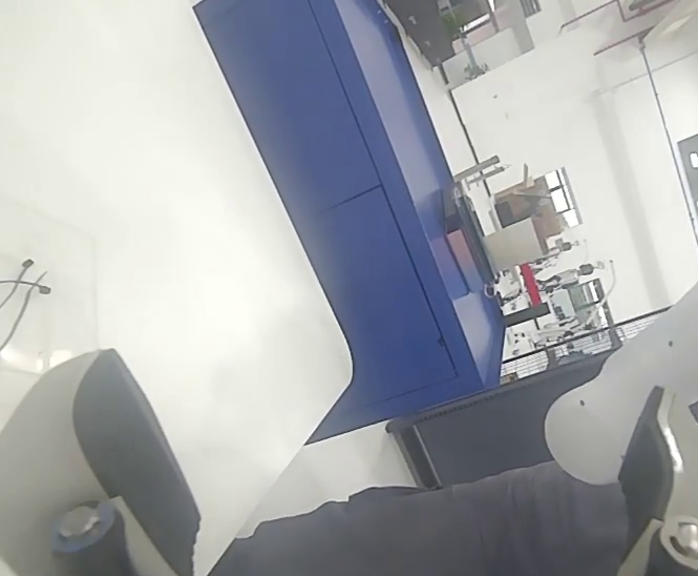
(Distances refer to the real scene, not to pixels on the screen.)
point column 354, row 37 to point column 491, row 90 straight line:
453cm
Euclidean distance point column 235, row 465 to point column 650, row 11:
547cm
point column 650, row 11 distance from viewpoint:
435cm
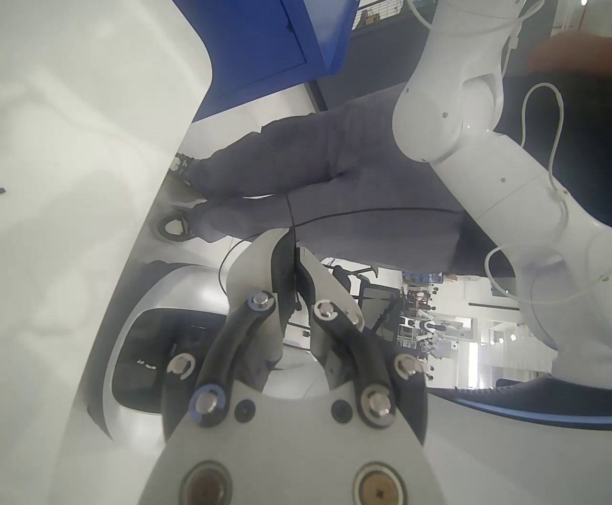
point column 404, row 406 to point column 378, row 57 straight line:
228cm
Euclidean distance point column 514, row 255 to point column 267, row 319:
39cm
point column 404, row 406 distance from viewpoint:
6cm
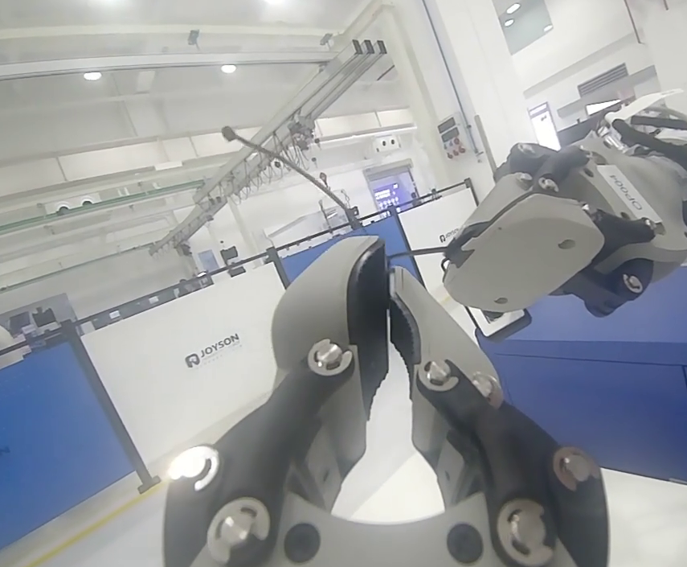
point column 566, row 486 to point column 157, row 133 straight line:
498cm
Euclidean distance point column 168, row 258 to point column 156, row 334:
252cm
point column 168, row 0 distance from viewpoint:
322cm
